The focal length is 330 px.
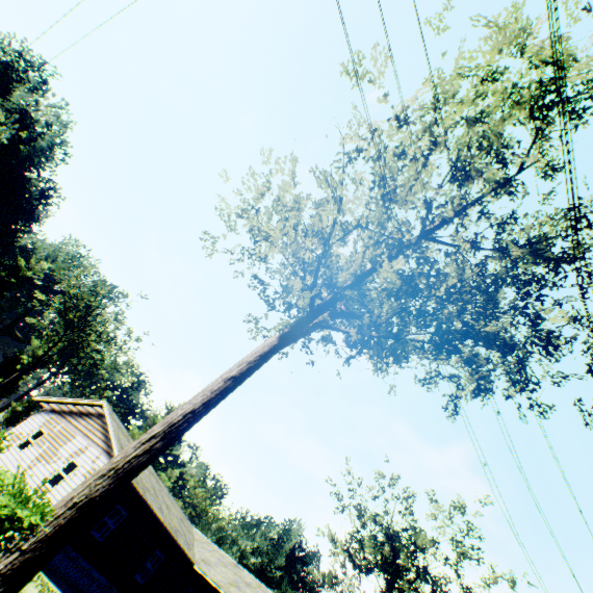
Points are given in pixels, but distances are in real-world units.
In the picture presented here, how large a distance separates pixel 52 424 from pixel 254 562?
53.8 m

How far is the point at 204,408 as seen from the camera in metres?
8.03

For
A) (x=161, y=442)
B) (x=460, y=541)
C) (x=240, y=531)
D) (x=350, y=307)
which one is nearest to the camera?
(x=161, y=442)

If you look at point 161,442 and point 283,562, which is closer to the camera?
point 161,442

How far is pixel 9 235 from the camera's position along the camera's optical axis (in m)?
51.8

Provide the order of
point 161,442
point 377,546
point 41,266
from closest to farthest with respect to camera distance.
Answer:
point 161,442 < point 377,546 < point 41,266

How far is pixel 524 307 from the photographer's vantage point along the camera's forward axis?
11036 mm

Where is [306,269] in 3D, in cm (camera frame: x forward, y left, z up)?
(1096, -36, 85)

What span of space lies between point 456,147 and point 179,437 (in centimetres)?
1155

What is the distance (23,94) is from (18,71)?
3382mm

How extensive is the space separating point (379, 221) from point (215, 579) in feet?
78.7

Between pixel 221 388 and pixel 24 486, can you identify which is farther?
pixel 221 388

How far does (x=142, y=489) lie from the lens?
1837 cm

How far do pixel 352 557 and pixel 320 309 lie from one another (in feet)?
120

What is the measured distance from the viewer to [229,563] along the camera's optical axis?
2490 centimetres

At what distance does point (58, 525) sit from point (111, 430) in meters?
15.9

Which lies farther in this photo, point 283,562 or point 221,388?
point 283,562

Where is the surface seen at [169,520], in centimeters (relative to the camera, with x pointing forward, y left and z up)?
(2075, 788, -1402)

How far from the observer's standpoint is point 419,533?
28296 millimetres

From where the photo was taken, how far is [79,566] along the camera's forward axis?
1711cm

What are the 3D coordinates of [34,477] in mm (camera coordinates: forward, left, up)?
(18635, 14264, -9925)

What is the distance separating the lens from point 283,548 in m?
64.0

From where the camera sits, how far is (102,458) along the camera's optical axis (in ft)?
61.4
